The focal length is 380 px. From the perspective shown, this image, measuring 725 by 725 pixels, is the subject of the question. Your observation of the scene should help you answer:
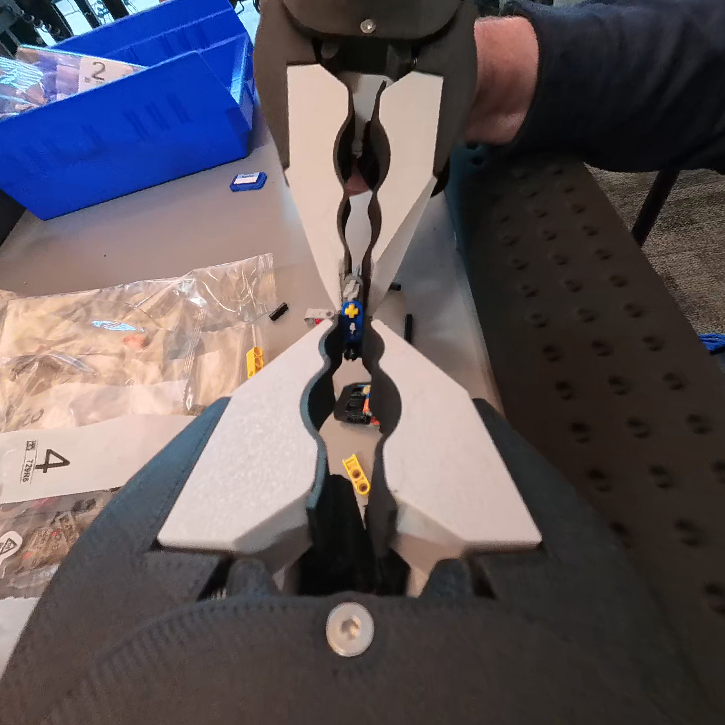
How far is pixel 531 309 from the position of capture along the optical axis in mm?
217

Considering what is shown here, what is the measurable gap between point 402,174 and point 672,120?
23.1 cm

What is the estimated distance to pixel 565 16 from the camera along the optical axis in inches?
9.36

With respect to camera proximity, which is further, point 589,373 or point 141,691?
point 589,373

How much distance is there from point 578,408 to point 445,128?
138 millimetres

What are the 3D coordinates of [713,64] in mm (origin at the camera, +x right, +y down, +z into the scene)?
(213, -182, 239)

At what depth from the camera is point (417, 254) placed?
0.950 feet

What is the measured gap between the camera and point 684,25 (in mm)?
234

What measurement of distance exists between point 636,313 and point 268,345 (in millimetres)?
223

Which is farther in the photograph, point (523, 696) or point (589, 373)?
point (589, 373)

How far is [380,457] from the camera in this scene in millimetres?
78

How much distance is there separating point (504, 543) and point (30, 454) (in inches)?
10.38

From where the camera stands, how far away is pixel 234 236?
352mm

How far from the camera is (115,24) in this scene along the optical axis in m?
0.455

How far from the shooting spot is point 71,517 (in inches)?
7.75

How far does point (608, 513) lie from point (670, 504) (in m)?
0.023

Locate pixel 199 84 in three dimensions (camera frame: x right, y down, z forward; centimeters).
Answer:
(-15.0, -25.6, 35.0)

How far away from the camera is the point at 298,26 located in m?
0.152

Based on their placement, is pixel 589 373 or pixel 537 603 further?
pixel 589 373

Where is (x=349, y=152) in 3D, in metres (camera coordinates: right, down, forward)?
(-0.006, -0.096, 0.175)

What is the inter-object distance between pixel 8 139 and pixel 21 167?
0.101ft
